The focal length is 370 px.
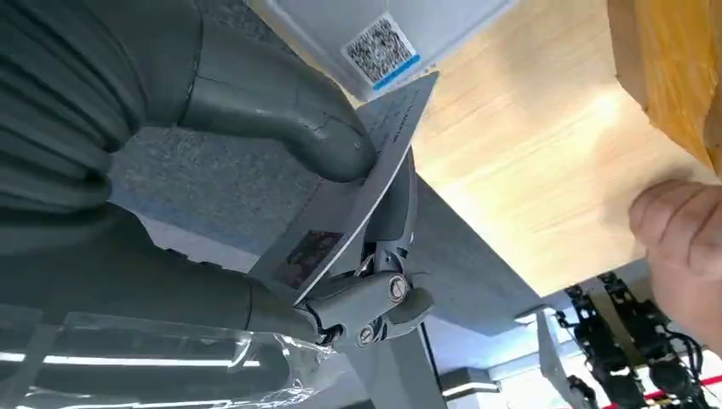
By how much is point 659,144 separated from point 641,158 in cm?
1.5

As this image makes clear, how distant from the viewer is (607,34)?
19.4 centimetres

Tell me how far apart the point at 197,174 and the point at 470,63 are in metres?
1.173

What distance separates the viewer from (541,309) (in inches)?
127.44

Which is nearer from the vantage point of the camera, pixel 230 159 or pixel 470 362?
pixel 230 159

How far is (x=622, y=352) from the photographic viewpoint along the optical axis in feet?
5.300

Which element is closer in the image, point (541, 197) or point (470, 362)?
point (541, 197)

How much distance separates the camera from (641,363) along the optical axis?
1575 millimetres

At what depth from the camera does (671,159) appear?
0.305 meters

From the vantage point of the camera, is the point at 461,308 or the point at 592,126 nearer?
the point at 592,126

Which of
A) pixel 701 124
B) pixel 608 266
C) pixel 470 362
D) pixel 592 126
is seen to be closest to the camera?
pixel 701 124

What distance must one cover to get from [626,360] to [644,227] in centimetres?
168.1

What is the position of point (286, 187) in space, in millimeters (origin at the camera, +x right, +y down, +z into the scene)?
(-275, -70, 1349)

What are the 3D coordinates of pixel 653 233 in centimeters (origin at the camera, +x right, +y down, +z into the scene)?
(26.0, 2.3, 32.5)

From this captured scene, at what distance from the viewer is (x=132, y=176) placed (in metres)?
1.153

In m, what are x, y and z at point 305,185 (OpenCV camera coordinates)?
(-0.208, -0.080, 1.357)

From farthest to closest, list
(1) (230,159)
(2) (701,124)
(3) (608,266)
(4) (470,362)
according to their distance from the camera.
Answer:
(4) (470,362)
(1) (230,159)
(3) (608,266)
(2) (701,124)

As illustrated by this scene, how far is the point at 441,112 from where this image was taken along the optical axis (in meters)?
0.214

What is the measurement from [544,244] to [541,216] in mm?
65

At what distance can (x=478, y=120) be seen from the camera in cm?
22.5

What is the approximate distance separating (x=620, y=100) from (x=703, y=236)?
0.473 feet

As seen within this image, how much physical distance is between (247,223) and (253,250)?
210 millimetres

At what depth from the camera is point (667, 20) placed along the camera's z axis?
14.1 centimetres
